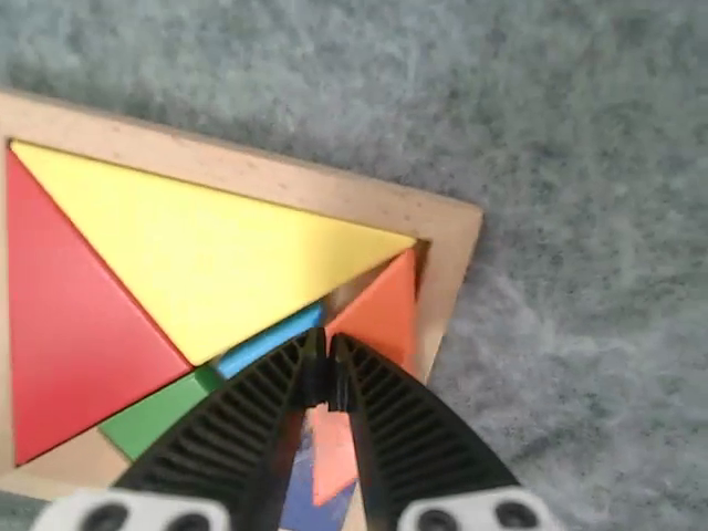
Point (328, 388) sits 12.0 cm from the camera.
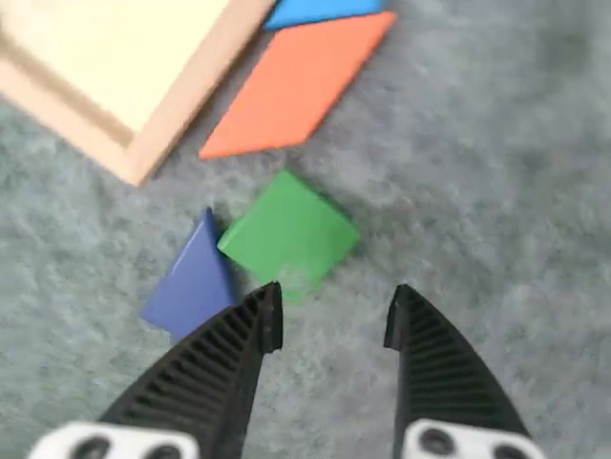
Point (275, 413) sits 18.4 cm from the camera.
